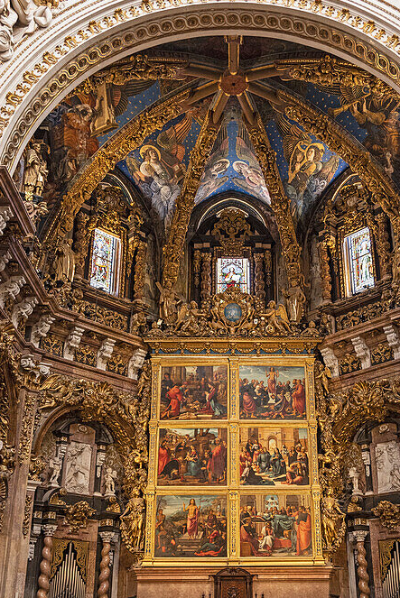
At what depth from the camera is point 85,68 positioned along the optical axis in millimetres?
17347

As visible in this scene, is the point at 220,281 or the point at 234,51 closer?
the point at 234,51

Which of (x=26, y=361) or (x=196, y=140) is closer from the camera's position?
(x=26, y=361)

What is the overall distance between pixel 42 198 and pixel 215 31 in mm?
6539

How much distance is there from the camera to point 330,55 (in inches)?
745

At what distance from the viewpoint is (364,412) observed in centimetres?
2036

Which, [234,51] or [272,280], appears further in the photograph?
[272,280]

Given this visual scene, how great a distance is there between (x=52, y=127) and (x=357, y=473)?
13219 mm

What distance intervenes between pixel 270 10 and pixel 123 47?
3.69 meters

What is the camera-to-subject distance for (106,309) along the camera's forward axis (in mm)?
22089

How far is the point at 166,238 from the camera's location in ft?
81.2

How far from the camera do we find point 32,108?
54.3 ft

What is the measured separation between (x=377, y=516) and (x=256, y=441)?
4.28m

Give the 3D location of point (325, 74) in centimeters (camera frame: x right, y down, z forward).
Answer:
(344, -607, 1938)

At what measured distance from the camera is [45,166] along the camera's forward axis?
18.6 meters

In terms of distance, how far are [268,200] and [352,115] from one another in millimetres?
5744

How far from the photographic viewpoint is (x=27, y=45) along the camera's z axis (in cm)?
1663

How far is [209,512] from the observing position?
65.4ft

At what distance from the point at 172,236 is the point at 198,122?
3785 millimetres

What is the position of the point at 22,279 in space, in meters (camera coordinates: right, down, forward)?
(-4.33, -0.45, 17.29)

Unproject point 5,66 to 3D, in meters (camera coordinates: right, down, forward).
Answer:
(-4.30, -5.14, 16.33)
